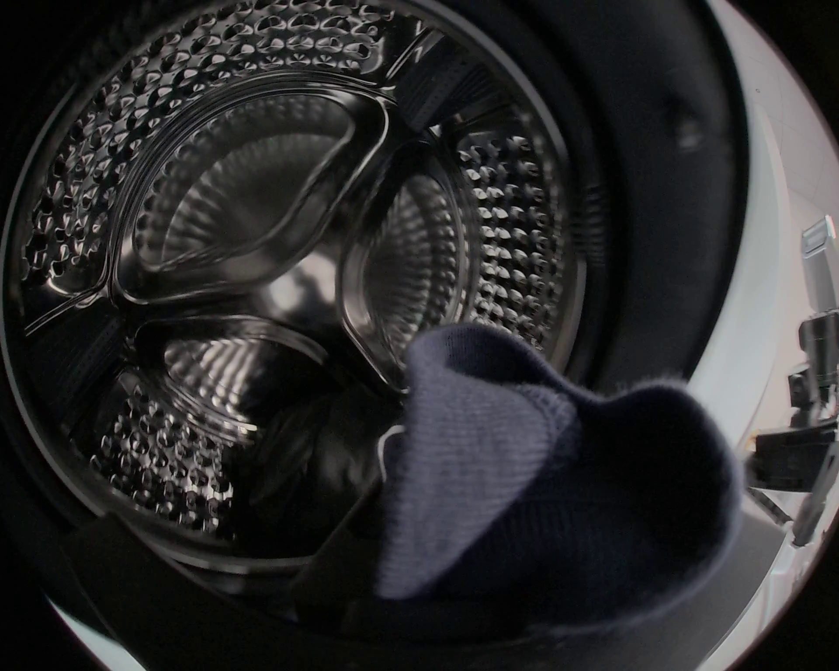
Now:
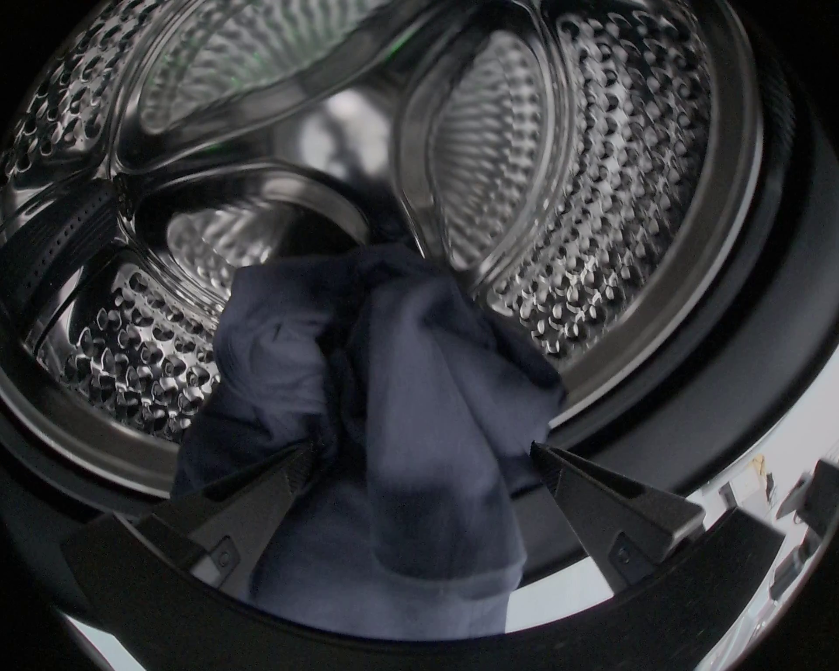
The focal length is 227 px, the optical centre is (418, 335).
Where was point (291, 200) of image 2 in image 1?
[266, 338]
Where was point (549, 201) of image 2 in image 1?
[465, 304]
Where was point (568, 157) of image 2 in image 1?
[473, 269]
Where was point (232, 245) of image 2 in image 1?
[216, 367]
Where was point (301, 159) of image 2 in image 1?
[273, 313]
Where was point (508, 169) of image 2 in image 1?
[429, 286]
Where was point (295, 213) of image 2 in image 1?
[269, 346]
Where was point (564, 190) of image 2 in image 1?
[474, 294]
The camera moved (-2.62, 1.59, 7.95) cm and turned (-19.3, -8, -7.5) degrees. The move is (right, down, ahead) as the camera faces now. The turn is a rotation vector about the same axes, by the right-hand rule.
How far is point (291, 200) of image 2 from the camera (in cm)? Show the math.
Match in image 1: (266, 338)
Lens distortion: too large to triangulate
Depth by eye: about 16.6 cm
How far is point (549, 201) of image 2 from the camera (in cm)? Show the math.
Match in image 1: (465, 304)
Lens distortion: too large to triangulate
Depth by eye: about 23.0 cm
